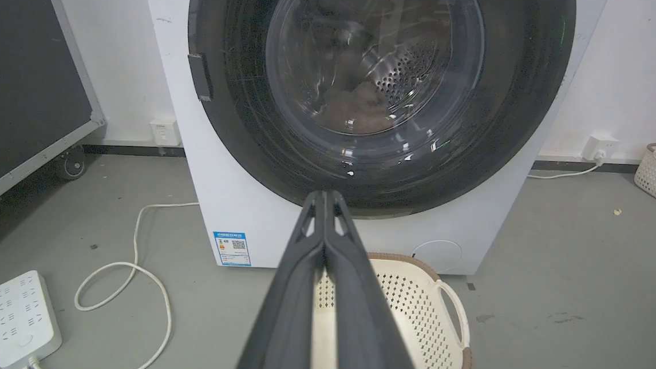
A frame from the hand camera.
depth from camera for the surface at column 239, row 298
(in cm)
The depth is 62.2 centimeters.
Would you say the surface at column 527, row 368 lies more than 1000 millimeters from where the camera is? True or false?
false
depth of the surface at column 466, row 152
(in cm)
Looks like 42.6 centimeters.
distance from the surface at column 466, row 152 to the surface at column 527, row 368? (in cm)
44.6 centimeters or so.
